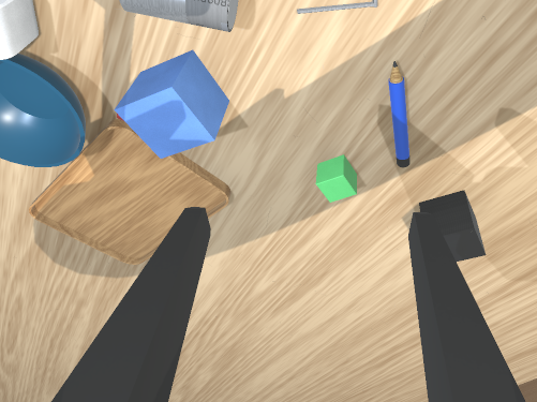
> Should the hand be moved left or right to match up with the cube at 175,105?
Left, no doubt.
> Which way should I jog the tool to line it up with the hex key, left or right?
That's right.
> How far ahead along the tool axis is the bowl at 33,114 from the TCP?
184 mm along the approach axis.
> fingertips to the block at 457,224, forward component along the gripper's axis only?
It's 149 mm.
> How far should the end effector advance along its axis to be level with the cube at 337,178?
Around 159 mm to go.
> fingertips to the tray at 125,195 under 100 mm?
No.
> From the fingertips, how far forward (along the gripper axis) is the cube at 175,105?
Something like 138 mm.
